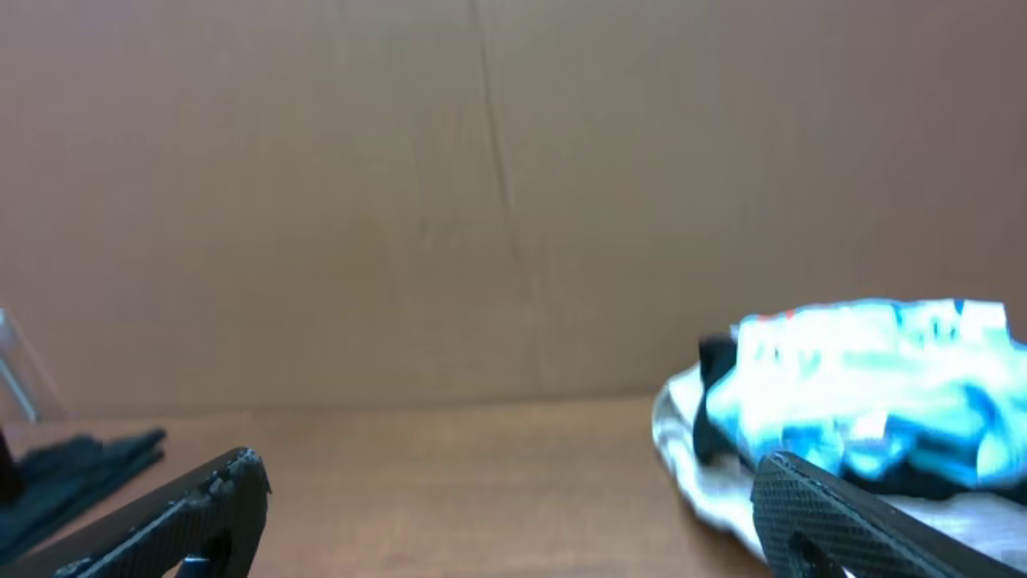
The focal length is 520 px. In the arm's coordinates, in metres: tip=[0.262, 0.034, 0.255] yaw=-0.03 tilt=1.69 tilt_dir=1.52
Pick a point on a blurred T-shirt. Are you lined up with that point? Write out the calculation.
Blurred T-shirt: pixel (868, 400)
Where the gripper would land if lowered straight down: below the picture
Gap right in the picture ≈ 0.214 m
Gap up in the picture ≈ 0.221 m
Picture right, in the arm's axes = (cos(yaw), sin(yaw)) = (cos(-0.03), sin(-0.03)) = (1.000, -0.030)
Picture up, in the arm's axes = (-sin(yaw), cos(yaw)) = (0.030, 1.000)
Move = gap right · picture right + gap up · picture up = 0.214 · (1.000, -0.030) + 0.221 · (0.030, 1.000) = (0.221, 0.215) m
New position = tip + move = (0.262, 0.034) + (0.221, 0.215) = (0.483, 0.249) m
Length of the move = √(0.221² + 0.215²) = 0.308 m
Lined up (within 0.02 m)? 0.308 ≥ 0.02, so no
